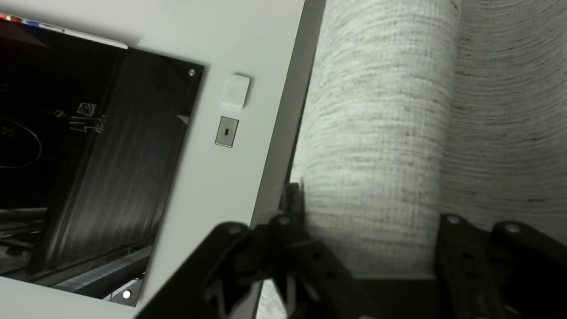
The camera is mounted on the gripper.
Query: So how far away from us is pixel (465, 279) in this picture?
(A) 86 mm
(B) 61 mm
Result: A
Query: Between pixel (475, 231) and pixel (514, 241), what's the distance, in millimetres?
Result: 13 mm
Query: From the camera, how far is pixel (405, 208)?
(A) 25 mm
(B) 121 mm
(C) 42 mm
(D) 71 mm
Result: B
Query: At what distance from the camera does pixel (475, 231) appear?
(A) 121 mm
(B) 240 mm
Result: A
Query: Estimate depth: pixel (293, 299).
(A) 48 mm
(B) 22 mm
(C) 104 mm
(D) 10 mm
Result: C
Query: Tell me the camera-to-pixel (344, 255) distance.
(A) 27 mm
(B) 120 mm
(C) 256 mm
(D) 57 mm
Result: B
